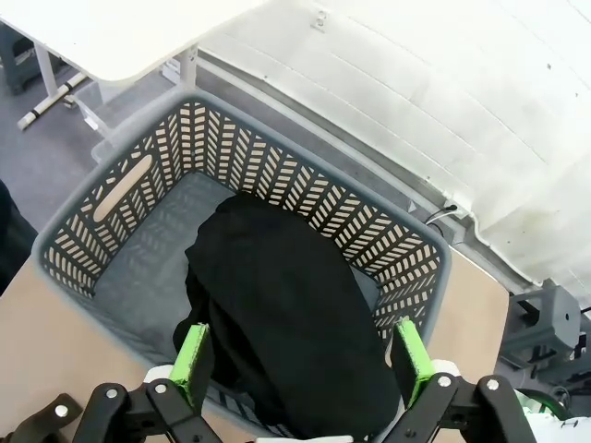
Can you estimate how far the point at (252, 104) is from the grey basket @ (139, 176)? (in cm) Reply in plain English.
The distance from the grey basket @ (139, 176) to the point at (252, 104) is 148.0 centimetres.

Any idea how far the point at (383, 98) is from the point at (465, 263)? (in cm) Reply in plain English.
The direct distance between the point at (383, 98) and the point at (465, 263) works out to 113.2 centimetres.

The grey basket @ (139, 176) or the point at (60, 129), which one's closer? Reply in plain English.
Of the point at (60, 129) and the grey basket @ (139, 176), the lower depth value goes to the grey basket @ (139, 176).

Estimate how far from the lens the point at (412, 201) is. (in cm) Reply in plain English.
In camera coordinates, the point at (412, 201) has a depth of 164.0 centimetres.

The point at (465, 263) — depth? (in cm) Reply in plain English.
Looking through the camera, the point at (465, 263) is about 45.1 centimetres away.

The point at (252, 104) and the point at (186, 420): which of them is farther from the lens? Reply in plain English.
Between the point at (252, 104) and the point at (186, 420), the greater distance from the camera belongs to the point at (252, 104).

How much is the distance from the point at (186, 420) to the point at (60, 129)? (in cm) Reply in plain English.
From the point at (186, 420) to the point at (60, 129) it is 174.4 centimetres.

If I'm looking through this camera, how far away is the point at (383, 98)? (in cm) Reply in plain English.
The photo places the point at (383, 98) at a depth of 138.6 centimetres.

